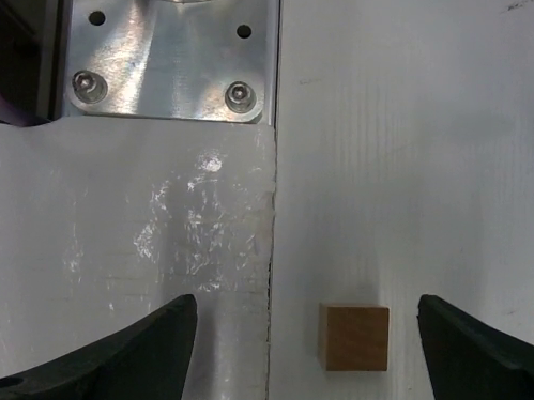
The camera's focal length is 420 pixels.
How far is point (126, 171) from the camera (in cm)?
17.2
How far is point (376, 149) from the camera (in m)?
0.19
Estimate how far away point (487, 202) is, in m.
0.20
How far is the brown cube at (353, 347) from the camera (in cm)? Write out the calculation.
True size ≈ 2.5 cm
Endpoints: (353, 305), (353, 371)
Apparent size = 371 - 305 = 66 px
Depth = focal length * true size / apparent size = 420 * 2.5 / 66 = 15.9 cm
